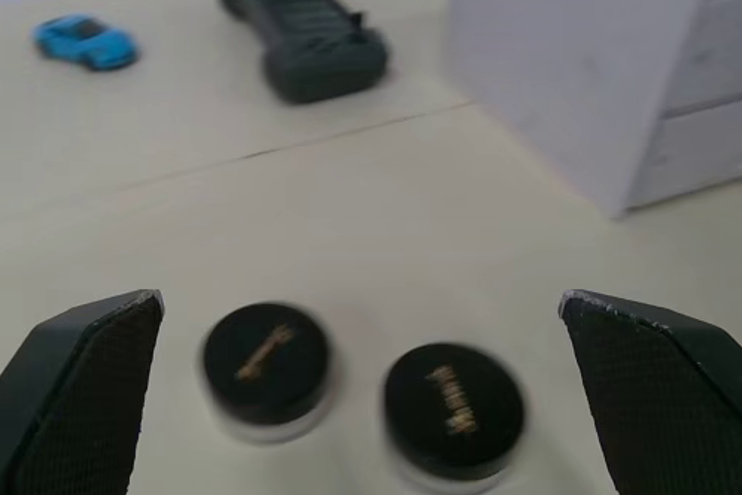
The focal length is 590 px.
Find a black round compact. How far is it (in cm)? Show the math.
Position in the image: (452, 398)
Edge pixels: (386, 419), (523, 419)
Size in the image = 523 - 386 = 137 px
Actual size ≈ 4.7 cm
Depth = focal length * actual size / size in the image = 590 * 4.7 / 137 = 20.2 cm
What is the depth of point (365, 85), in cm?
42.3
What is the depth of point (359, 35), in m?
0.41
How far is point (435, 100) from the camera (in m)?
0.41
